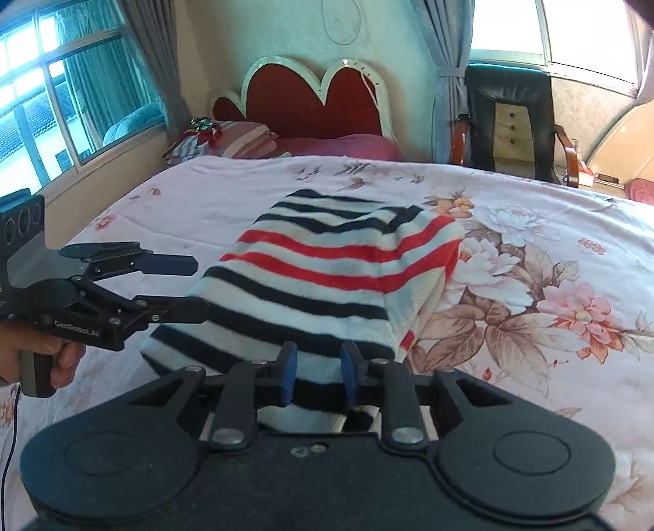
depth from camera for the spot at <331, 270>
Reply in plain English. Somewhere near 266 mm.
Measure the spot at <256, 157> to the spot at <133, 214>, straight line. Reply in plain English. Approximately 1275 mm.
Which is the far one, the spot at <133, 214> or the spot at <472, 79>? Reply in plain English. The spot at <472, 79> sits farther back.
I need to know which is nearer the camera, the spot at <164, 345> or the spot at <256, 157>. Reply in plain English. The spot at <164, 345> is closer.
